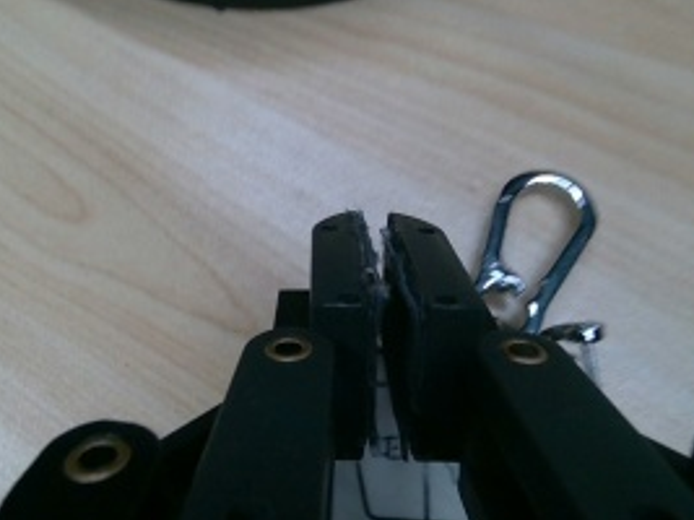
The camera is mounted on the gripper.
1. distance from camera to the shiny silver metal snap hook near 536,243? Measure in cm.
13.0 cm
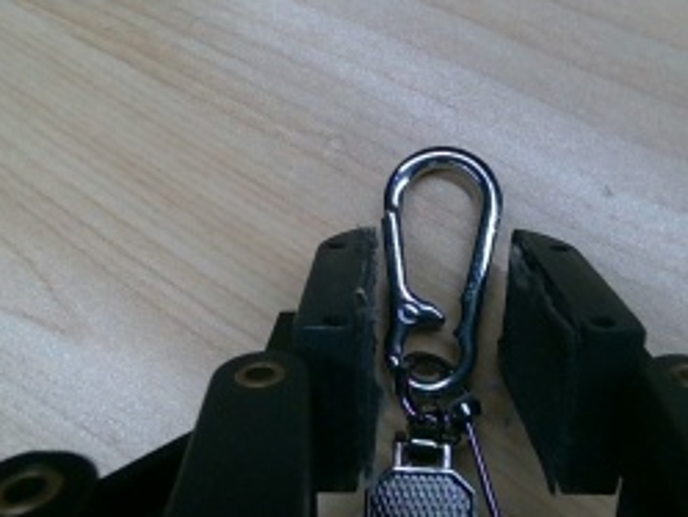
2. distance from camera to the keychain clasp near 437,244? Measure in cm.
11.3 cm
